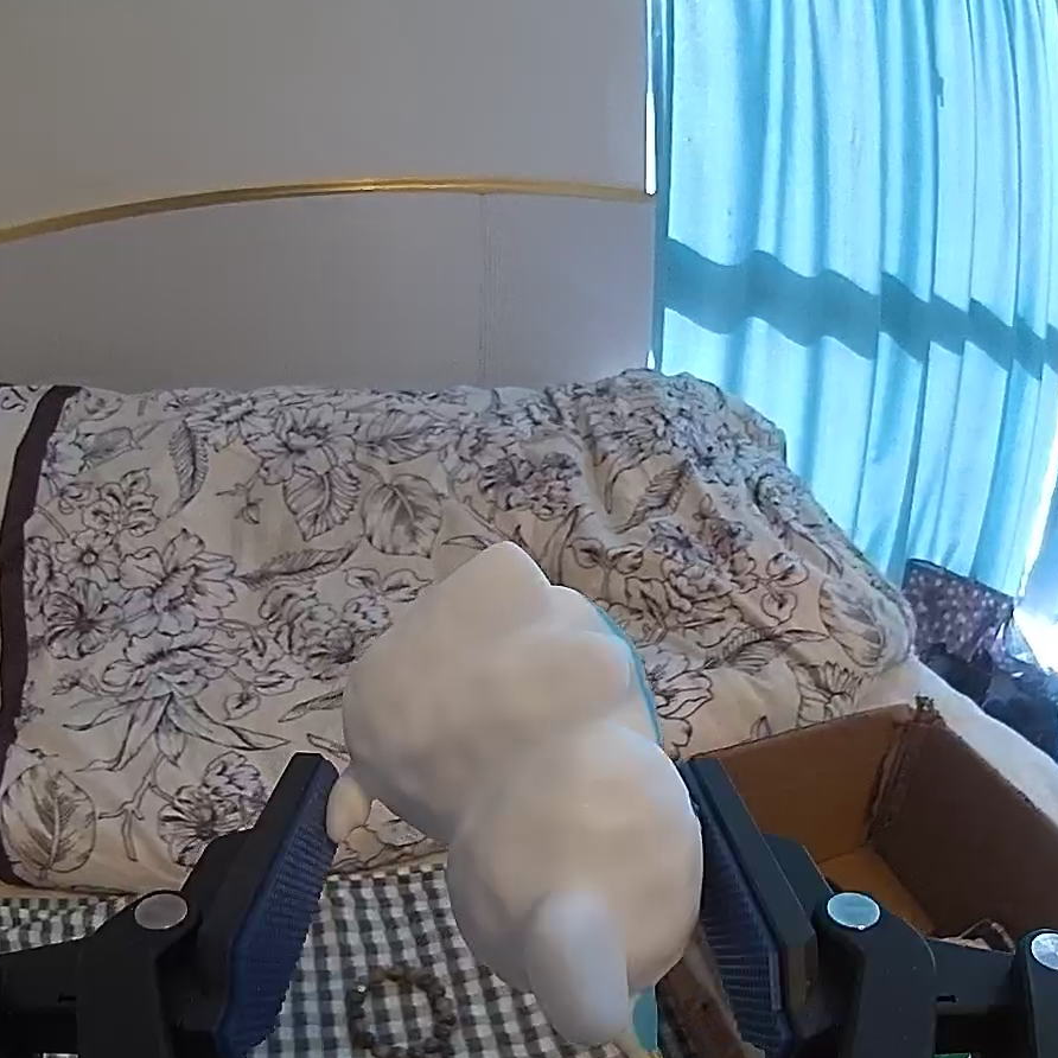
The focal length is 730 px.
### Against the white plush toy, is the cardboard box at x=890, y=801 positioned right or left in this shot?
1: right
2: left
1

### Is the white plush toy too big across to fit between gripper fingers set to 20 mm?
1: No
2: Yes
2

### to bring the white plush toy to the cardboard box at x=890, y=801, closer to camera or farther from camera?
1: closer
2: farther
2

